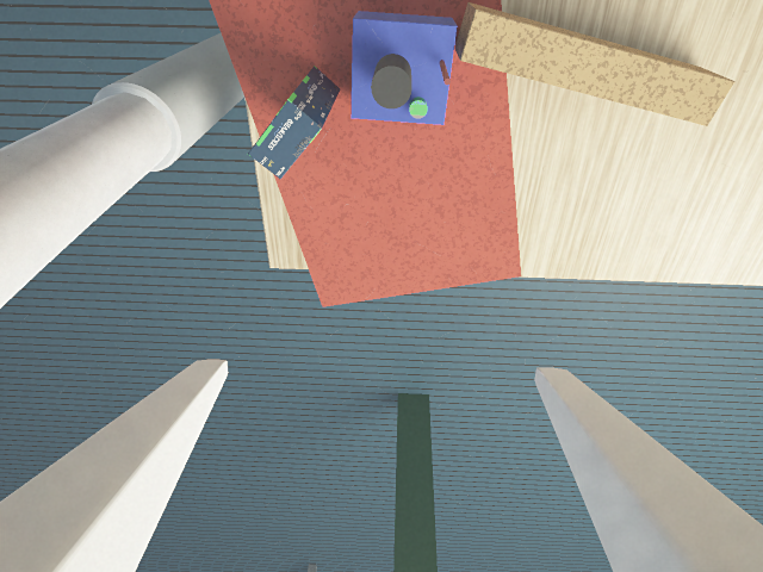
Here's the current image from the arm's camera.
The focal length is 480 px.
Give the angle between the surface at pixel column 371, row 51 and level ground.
0 deg.
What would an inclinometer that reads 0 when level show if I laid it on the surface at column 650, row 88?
0 deg.
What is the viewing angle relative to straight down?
35 deg.
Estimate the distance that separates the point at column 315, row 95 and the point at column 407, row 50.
3 inches.
